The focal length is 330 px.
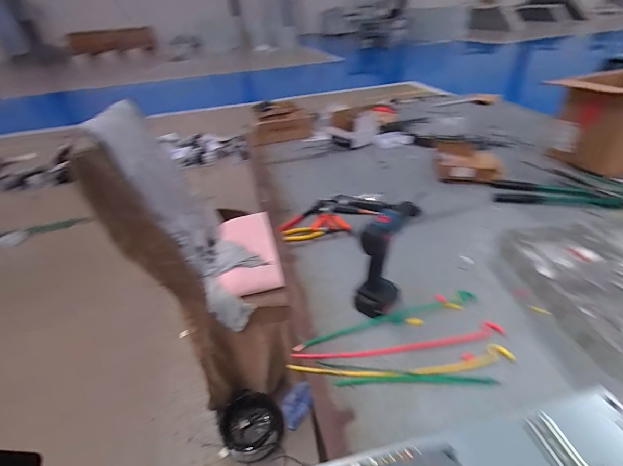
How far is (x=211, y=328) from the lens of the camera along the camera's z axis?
3.215ft

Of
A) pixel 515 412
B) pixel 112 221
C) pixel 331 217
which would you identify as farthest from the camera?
pixel 331 217

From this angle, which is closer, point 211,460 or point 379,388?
point 379,388

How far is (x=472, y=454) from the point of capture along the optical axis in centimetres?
45.7

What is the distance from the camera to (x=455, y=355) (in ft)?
1.943

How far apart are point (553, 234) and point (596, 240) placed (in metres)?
0.090

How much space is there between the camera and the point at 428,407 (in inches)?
20.22

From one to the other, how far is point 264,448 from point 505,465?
78.5cm

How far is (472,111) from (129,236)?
5.569ft

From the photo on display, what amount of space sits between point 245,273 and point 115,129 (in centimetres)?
52.8

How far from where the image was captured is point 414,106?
1914 mm

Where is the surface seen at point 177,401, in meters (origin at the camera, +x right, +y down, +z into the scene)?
(-0.477, 0.603, 1.186)

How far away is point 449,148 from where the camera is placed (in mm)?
1272

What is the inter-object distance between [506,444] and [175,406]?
43.05 inches

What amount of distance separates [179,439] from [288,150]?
3.734 feet

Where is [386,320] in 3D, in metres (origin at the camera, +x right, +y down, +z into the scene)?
(0.147, 0.173, 0.655)

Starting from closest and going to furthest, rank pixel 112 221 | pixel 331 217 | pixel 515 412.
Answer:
pixel 515 412
pixel 112 221
pixel 331 217

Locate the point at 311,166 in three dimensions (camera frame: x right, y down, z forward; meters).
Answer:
(0.001, -0.257, 1.285)

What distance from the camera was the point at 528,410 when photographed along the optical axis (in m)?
0.495

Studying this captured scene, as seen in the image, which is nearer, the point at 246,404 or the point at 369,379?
the point at 369,379

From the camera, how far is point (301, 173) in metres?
1.239

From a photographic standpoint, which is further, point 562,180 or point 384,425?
point 562,180

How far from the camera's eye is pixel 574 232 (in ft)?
2.605
